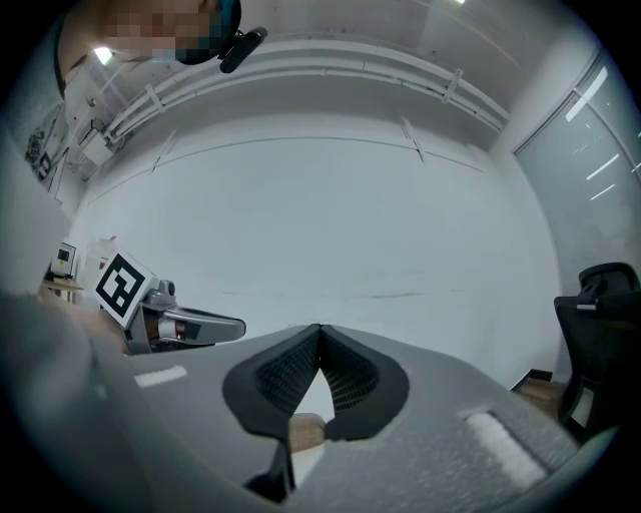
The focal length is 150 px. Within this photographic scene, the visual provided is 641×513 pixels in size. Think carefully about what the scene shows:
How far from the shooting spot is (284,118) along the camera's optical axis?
100.5 centimetres

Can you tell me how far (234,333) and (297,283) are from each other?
0.508 m

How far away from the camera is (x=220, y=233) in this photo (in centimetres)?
72.6

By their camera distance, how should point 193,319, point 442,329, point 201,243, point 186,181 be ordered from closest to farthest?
point 193,319 → point 442,329 → point 201,243 → point 186,181

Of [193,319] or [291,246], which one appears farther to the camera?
[291,246]

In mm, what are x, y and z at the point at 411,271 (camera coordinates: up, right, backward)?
(-88, 449, -688)

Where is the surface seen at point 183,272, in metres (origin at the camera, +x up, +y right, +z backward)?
(-0.104, -0.760, -0.667)

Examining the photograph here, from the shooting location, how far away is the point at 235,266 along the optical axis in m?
0.685

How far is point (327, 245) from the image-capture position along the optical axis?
71.8cm

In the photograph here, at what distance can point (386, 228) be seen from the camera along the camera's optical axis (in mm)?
745

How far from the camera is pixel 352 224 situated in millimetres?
748

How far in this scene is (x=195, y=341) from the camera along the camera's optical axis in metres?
0.131

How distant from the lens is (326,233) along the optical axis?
73.3 cm

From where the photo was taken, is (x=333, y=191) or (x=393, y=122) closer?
(x=333, y=191)

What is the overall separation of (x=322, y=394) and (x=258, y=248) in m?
0.661

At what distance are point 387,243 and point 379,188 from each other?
33.9 cm

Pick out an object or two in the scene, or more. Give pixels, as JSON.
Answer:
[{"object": "case", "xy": [304, 430]}]

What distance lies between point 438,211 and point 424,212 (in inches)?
4.63
